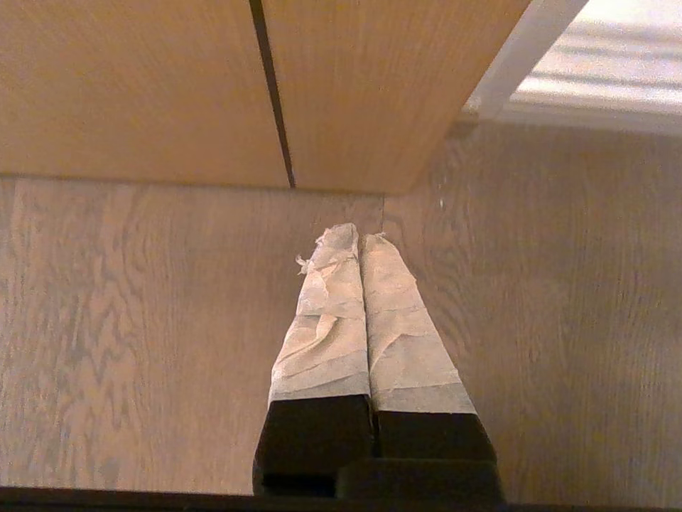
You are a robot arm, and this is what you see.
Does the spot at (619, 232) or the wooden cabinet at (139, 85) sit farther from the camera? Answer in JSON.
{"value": "spot at (619, 232)"}
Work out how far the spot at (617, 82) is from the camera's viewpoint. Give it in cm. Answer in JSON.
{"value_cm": 62.8}
